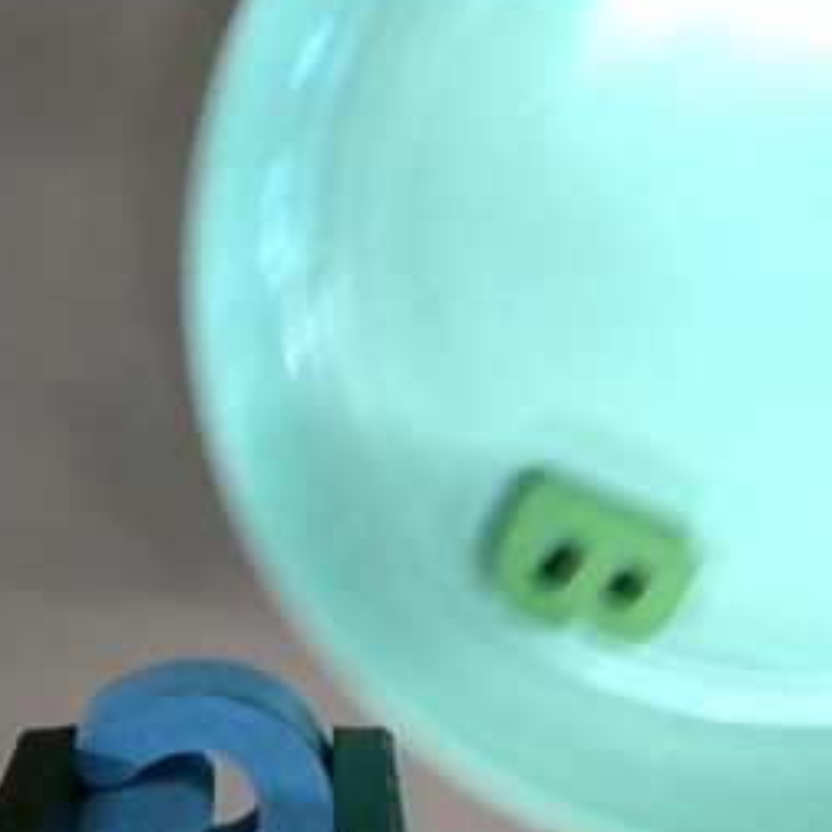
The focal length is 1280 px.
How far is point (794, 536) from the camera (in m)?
0.21
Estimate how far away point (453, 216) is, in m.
0.20
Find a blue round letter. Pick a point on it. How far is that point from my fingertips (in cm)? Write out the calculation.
Where the fingertips would meet: pixel (204, 797), depth ≈ 16.4 cm
Blue round letter: pixel (196, 790), depth ≈ 14.9 cm
Ahead = object depth - fingertip depth = 14.9 - 16.4 = -1.5 cm
Right of the fingertips ≈ 0.0 cm
Down from the fingertips ≈ -0.6 cm
Straight-line distance = √(ahead² + right² + down²) = √((-1.5)² + 0.0² + (-0.6)²) = 1.6 cm
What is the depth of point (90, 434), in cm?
21.7
